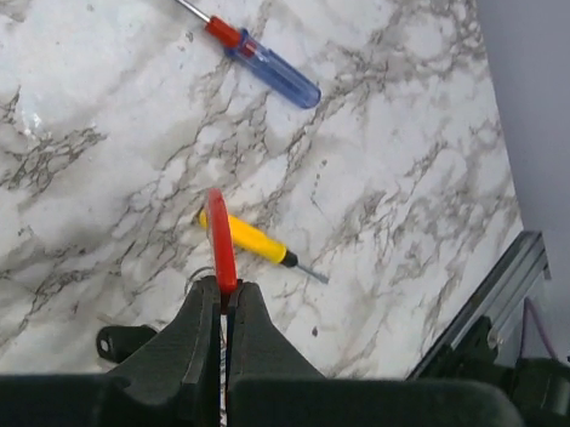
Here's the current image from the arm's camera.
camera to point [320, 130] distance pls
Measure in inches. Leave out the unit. 17.7
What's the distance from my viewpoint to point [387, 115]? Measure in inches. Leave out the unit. 20.5
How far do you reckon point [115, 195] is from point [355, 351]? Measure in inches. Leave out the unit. 11.6
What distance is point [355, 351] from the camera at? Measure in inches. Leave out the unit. 19.1
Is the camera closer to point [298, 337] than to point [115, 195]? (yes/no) no
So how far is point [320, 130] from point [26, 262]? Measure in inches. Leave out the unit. 11.0
